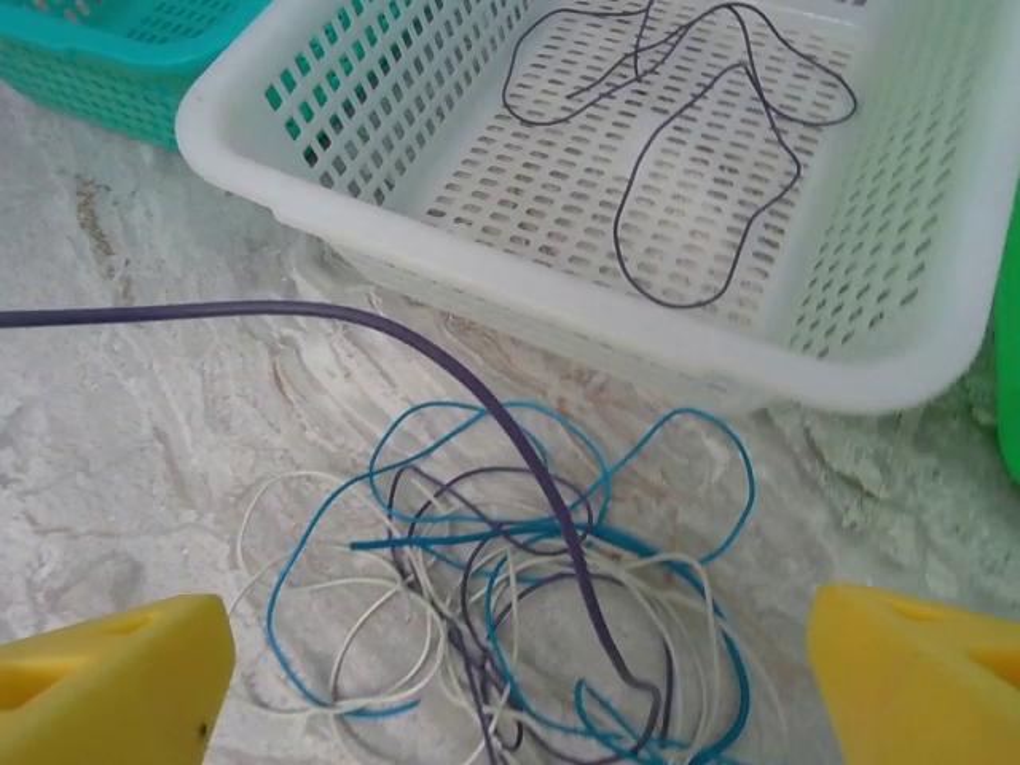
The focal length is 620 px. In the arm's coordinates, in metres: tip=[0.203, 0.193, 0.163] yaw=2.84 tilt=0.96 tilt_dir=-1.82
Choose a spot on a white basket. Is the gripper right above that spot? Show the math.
White basket: at (353, 115)
Going straight down, the gripper lands at: (548, 685)
Gap right in the picture ≈ -0.078 m
Gap up in the picture ≈ 0.229 m
Picture right, in the arm's axes = (cos(yaw), sin(yaw)) = (cos(2.84), sin(2.84)) = (-0.955, 0.297)
Picture up, in the arm's axes = (-sin(yaw), cos(yaw)) = (-0.297, -0.955)
Move = gap right · picture right + gap up · picture up = -0.078 · (-0.955, 0.297) + 0.229 · (-0.297, -0.955) = (0.006, -0.242) m
New position = tip + move = (0.203, 0.193) + (0.006, -0.242) = (0.209, -0.049) m
Length of the move = √(0.006² + (-0.242)²) = 0.242 m
Lined up (within 0.02 m)? 0.242 ≥ 0.02, so no
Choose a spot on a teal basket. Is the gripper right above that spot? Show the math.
Teal basket: at (107, 62)
Going straight down, the gripper lands at: (548, 685)
Gap right in the picture ≈ -0.159 m
Gap up in the picture ≈ 0.211 m
Picture right, in the arm's axes = (cos(yaw), sin(yaw)) = (cos(2.84), sin(2.84)) = (-0.955, 0.297)
Picture up, in the arm's axes = (-sin(yaw), cos(yaw)) = (-0.297, -0.955)
Move = gap right · picture right + gap up · picture up = -0.159 · (-0.955, 0.297) + 0.211 · (-0.297, -0.955) = (0.089, -0.249) m
New position = tip + move = (0.203, 0.193) + (0.089, -0.249) = (0.292, -0.056) m
Length of the move = √(0.089² + (-0.249)²) = 0.264 m
Lined up (within 0.02 m)? 0.264 ≥ 0.02, so no
